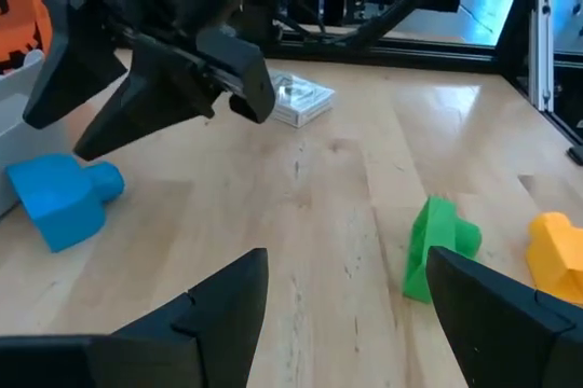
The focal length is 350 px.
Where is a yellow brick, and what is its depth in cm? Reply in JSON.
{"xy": [571, 257], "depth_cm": 20.5}
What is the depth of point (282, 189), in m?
0.282
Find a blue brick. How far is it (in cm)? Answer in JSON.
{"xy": [65, 199], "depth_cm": 21.1}
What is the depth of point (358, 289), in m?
0.215
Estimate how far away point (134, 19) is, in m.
0.207
